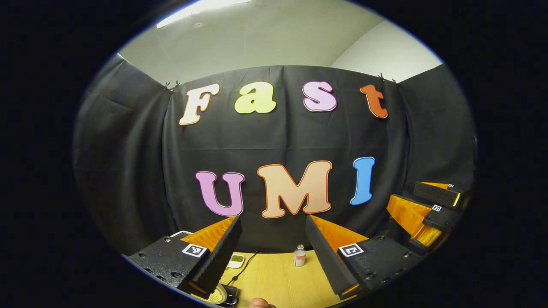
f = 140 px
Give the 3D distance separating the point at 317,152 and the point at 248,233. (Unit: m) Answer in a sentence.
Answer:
The actual distance between the point at 317,152 and the point at 248,233 is close to 0.603 meters.
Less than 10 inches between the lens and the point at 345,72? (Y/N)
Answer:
N
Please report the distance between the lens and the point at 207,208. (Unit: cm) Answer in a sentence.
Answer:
From where the picture was taken, the point at 207,208 is about 66.5 centimeters away.
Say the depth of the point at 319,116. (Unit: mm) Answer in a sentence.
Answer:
The point at 319,116 lies at roughly 611 millimeters from the camera.
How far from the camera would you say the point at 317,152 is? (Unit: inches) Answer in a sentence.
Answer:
The point at 317,152 sits 23.6 inches from the camera.
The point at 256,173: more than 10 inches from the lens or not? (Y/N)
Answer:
Y
